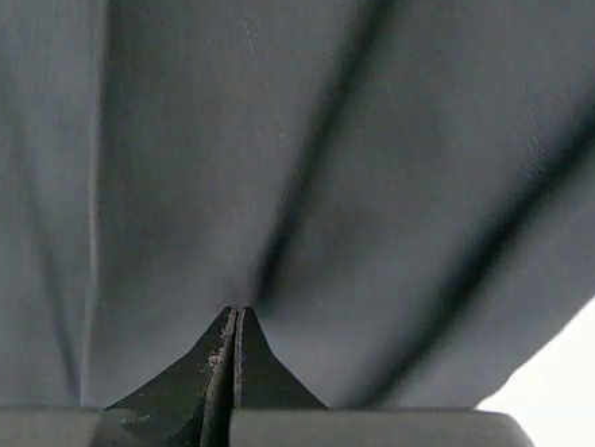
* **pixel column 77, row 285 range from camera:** 16.6 cm.
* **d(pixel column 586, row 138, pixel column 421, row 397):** 10.7 cm.
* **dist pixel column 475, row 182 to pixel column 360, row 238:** 3.4 cm.
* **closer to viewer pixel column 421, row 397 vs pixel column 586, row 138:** Pixel column 586, row 138.
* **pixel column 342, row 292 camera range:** 16.5 cm.
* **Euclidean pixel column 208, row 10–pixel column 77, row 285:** 9.7 cm.
